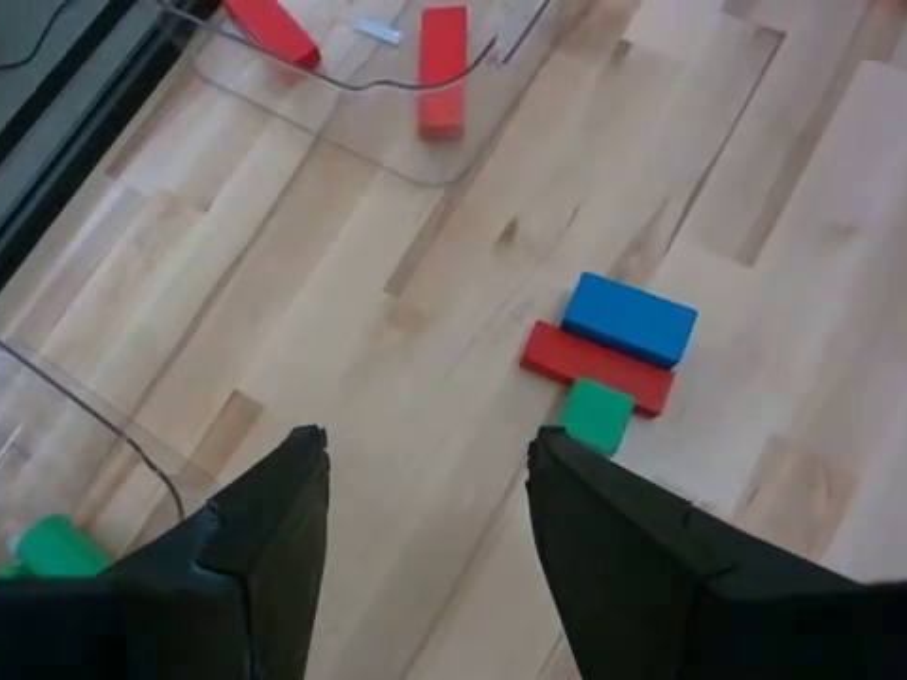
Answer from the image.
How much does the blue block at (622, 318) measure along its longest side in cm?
6
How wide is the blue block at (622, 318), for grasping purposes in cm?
3
